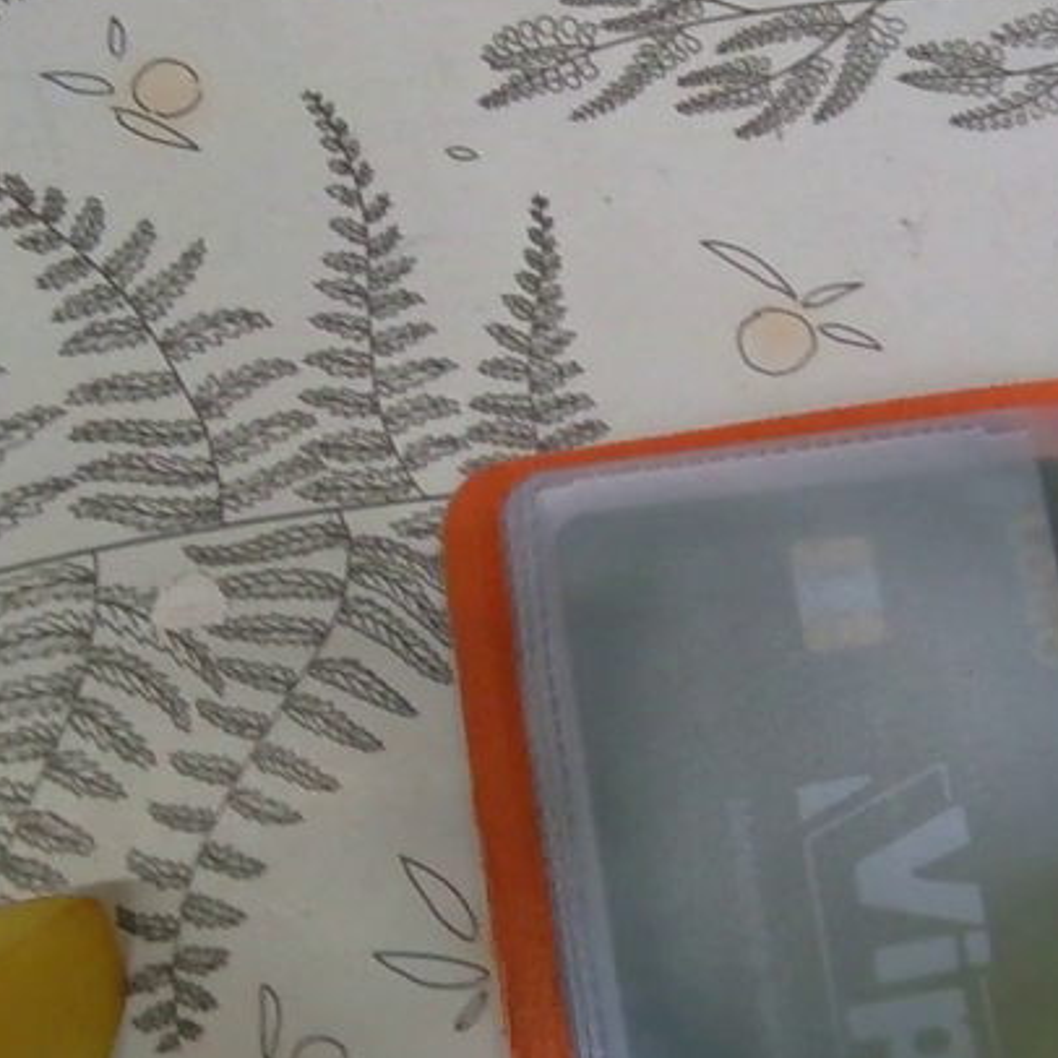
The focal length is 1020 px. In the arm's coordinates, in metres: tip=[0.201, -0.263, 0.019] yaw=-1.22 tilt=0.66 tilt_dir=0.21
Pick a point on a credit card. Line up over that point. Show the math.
Credit card: pixel (869, 811)
Spot straight below the gripper: (622, 938)
Offset right in the image: about 0.022 m
Offset up in the image: about 0.011 m
Image right, in the arm's axes = (cos(yaw), sin(yaw)) = (cos(-1.22), sin(-1.22)) = (0.344, -0.939)
Image up, in the arm's axes = (-sin(yaw), cos(yaw)) = (0.939, 0.344)
Move = offset right * image right + offset up * image up = 0.022 * (0.344, -0.939) + 0.011 * (0.939, 0.344) = (0.018, -0.017) m
Goal = tip + move = (0.201, -0.263) + (0.018, -0.017) = (0.219, -0.280) m
Distance to move = sqrt(0.018^2 + (-0.017)^2) = 0.025 m
Lined up before the move (within 0.02 m)? 0.025 >= 0.02, so no
